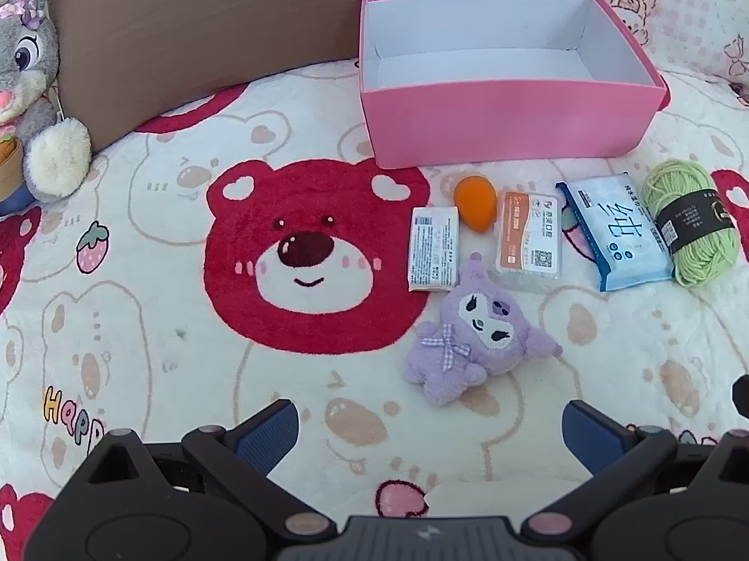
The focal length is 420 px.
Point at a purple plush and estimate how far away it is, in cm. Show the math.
Location: (482, 337)
Opposite edges: (422, 385), (516, 303)
Size in the image = √((516 - 422)² + (385 - 303)²) = 125 px
Physical size ≈ 9.5 cm
Depth = focal length · physical size / size in the image = 420 · 9.5 / 125 = 31.9 cm
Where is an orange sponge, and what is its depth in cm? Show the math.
Location: (476, 200)
Opposite edges: (475, 175), (475, 230)
Size in the image = 230 - 175 = 55 px
Physical size ≈ 5.1 cm
Depth = focal length · physical size / size in the image = 420 · 5.1 / 55 = 38.9 cm
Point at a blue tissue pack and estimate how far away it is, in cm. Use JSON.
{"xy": [630, 252], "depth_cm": 33.7}
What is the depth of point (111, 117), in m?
0.416
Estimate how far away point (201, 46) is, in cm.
38.9
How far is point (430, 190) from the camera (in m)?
0.397
